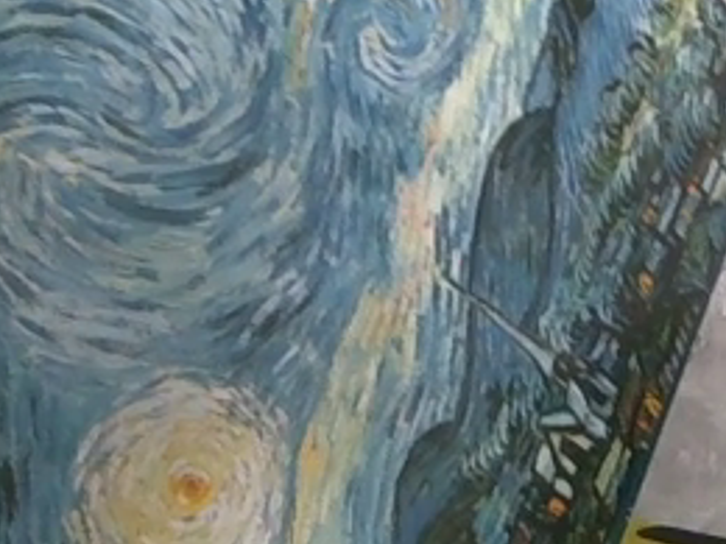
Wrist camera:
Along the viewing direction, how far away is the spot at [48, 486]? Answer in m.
approximately 0.099 meters
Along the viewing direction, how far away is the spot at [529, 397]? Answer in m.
approximately 0.134 meters
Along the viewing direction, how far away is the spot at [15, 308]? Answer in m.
approximately 0.097 meters
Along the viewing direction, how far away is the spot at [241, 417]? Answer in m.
approximately 0.111 meters
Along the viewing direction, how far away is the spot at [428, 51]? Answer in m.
approximately 0.128 meters
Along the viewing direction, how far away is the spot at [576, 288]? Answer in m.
approximately 0.139 meters
